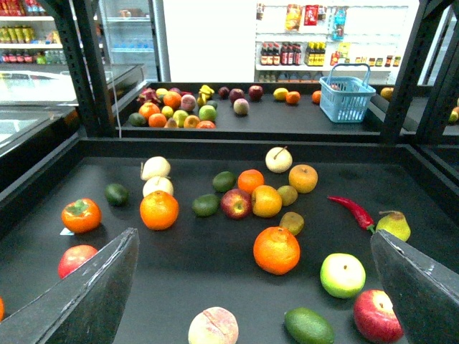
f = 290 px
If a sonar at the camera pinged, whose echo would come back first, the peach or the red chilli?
The peach

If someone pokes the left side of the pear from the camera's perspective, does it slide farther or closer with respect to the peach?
Farther

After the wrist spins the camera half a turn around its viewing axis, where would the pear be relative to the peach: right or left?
Left

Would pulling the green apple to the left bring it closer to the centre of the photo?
Yes

